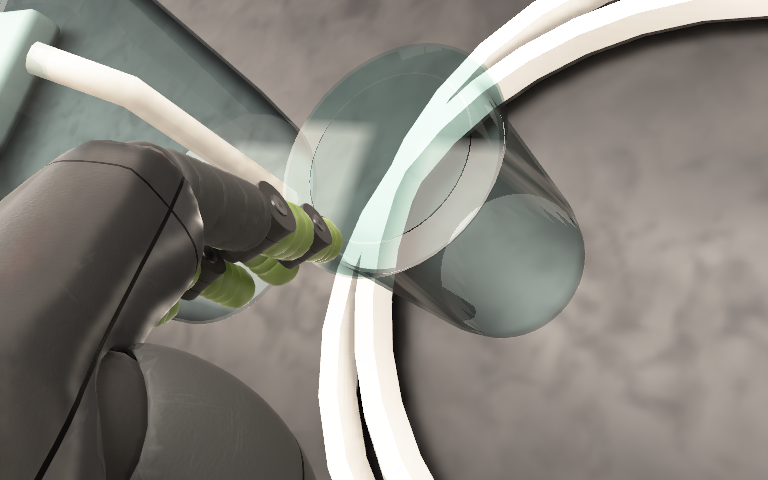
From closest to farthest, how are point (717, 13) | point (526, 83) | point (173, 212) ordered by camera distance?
1. point (173, 212)
2. point (717, 13)
3. point (526, 83)

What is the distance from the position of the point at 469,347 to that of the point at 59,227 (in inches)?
12.85

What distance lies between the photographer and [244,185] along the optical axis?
0.552 feet

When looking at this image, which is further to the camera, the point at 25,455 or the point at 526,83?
the point at 526,83

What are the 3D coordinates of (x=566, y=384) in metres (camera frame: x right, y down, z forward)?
(0.096, 0.076, 0.371)

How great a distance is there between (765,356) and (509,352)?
126 mm

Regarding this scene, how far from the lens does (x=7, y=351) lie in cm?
8.0

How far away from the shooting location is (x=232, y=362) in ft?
1.641

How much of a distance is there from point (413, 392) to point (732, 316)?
0.176 meters

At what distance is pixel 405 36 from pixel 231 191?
1.306 feet

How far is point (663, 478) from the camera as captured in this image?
0.331 meters

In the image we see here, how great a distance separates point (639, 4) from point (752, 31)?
0.062m

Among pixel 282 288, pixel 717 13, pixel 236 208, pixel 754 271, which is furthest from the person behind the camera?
pixel 282 288

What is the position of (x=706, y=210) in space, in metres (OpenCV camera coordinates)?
(0.166, -0.015, 0.366)

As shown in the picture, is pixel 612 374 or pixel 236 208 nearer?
pixel 236 208

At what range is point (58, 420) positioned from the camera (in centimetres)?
8.0

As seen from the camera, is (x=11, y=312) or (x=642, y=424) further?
(x=642, y=424)

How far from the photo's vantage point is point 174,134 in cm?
35.9

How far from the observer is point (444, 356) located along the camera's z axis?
1.360 feet

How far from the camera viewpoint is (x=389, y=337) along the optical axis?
0.423 meters

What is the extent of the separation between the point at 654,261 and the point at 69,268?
0.330 meters

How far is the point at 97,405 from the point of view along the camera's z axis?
87 millimetres

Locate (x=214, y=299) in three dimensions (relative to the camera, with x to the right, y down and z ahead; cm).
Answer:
(-5.4, 1.9, 22.4)
